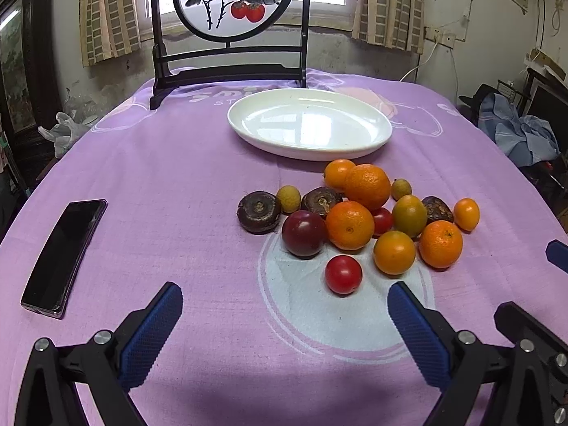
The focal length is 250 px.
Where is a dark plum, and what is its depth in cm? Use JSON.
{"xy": [303, 232], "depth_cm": 20.2}
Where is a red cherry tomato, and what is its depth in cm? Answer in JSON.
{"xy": [343, 274], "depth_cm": 18.2}
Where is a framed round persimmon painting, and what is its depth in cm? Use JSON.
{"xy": [229, 20], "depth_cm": 41.8}
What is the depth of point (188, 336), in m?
0.162
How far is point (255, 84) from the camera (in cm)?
54.5
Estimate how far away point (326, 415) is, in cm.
12.5
